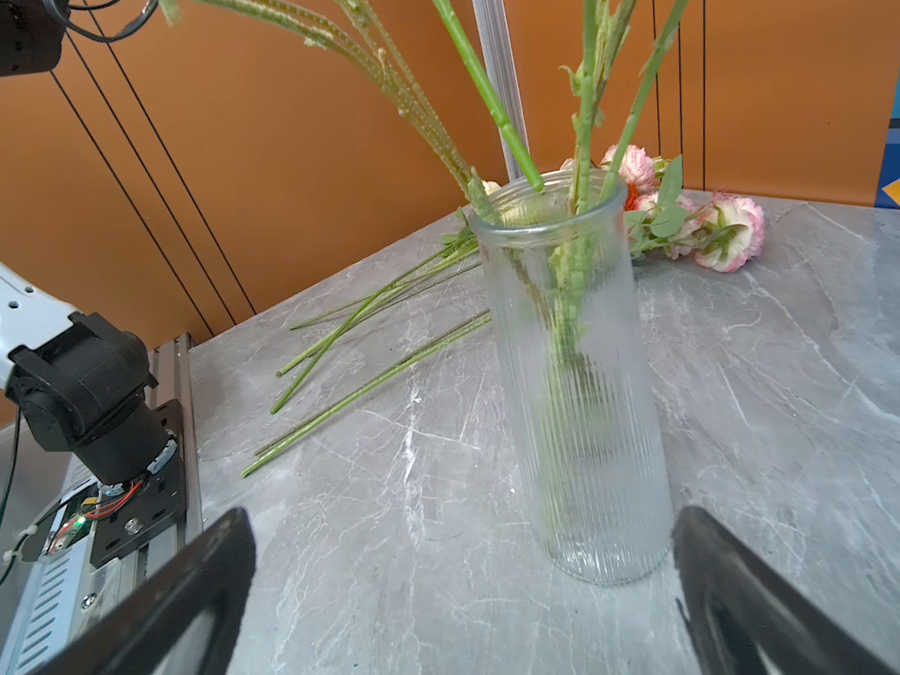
### Okay so which is closer to the fingers, the pink-flower stem at pixel (277, 446) or the pink bloom at pixel (736, 235)?
the pink-flower stem

### offset fingertips→the vase at pixel (555, 259), gripper frame, all three axes
Roughly is fine.
38 mm right / 21 mm up / 90 mm forward

